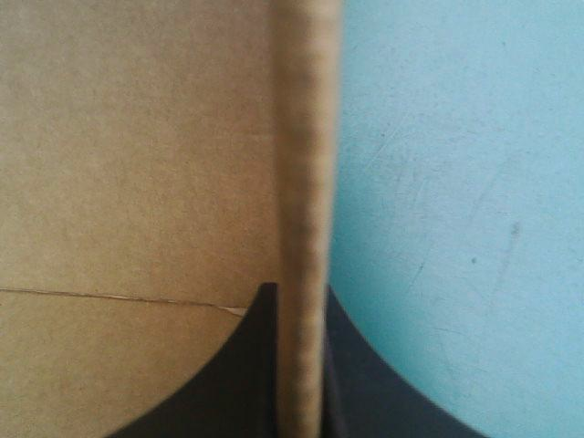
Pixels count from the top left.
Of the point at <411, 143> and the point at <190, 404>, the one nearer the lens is the point at <190, 404>.
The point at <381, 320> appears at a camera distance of 33.7 centimetres.
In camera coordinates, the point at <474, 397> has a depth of 31.8 centimetres.
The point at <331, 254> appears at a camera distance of 35.1 centimetres.
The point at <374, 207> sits 35.1 centimetres from the camera.
